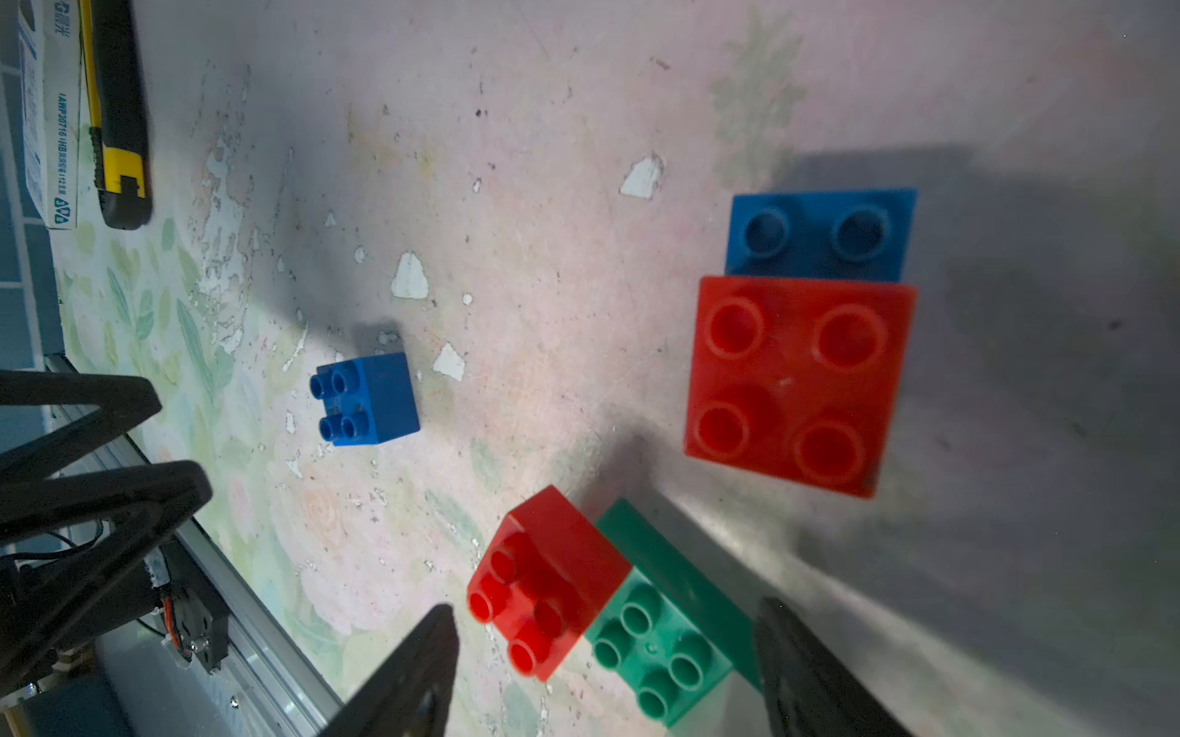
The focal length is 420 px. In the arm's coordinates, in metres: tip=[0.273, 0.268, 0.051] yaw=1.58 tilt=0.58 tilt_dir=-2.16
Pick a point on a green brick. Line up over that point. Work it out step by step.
Green brick: at (645, 638)
Spot straight below the gripper: (615, 587)
Gap right in the image ≈ 0.005 m
Gap up in the image ≈ -0.019 m
Image right, in the arm's axes = (cos(yaw), sin(yaw)) = (cos(1.58), sin(1.58)) = (-0.009, 1.000)
Image up, in the arm's axes = (-sin(yaw), cos(yaw)) = (-1.000, -0.009)
Move = gap right × image right + gap up × image up = 0.005 × (-0.009, 1.000) + (-0.019) × (-1.000, -0.009) = (0.019, 0.005) m
Target = tip + move = (0.273, 0.268) + (0.019, 0.005) = (0.292, 0.273) m
Length of the move = √(0.019² + 0.005²) = 0.01965 m
Lined up before the move (within 0.02 m)? 0.01965 < 0.02, so yes
